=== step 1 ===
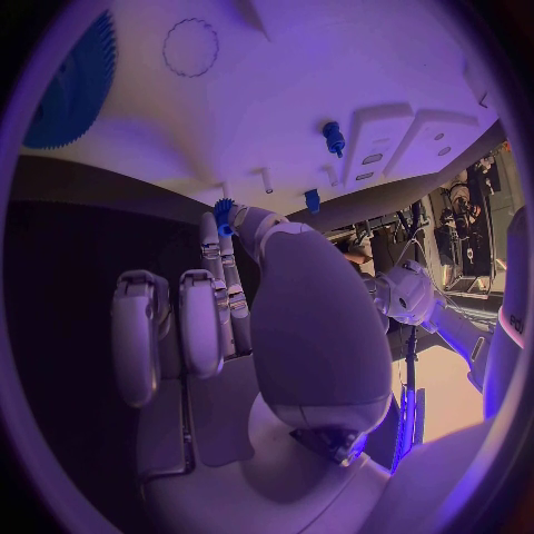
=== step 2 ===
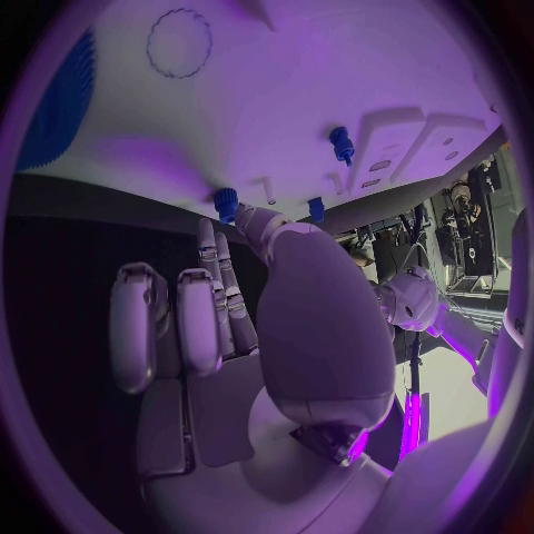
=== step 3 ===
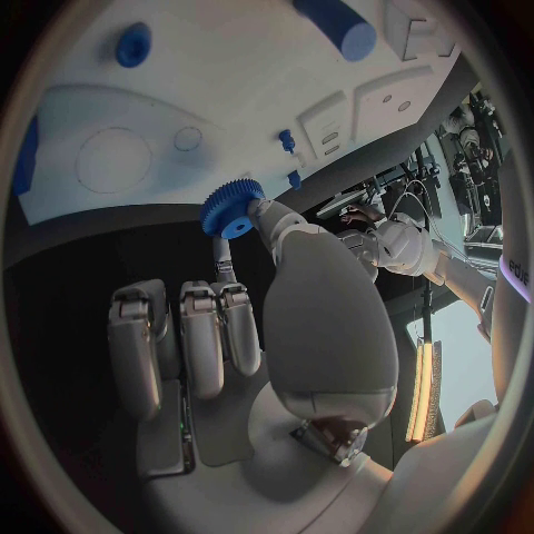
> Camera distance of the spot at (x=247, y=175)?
201mm.
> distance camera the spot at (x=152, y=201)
141mm.
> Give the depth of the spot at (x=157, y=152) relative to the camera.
92mm.
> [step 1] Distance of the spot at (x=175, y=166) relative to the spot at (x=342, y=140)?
129mm.
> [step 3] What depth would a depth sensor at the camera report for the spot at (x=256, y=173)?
205mm.
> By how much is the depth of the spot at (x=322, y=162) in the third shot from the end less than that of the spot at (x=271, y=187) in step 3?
137mm.
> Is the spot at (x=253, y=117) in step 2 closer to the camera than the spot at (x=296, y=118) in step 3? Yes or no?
Yes.
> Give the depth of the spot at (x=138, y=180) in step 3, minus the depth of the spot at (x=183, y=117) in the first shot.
40mm.
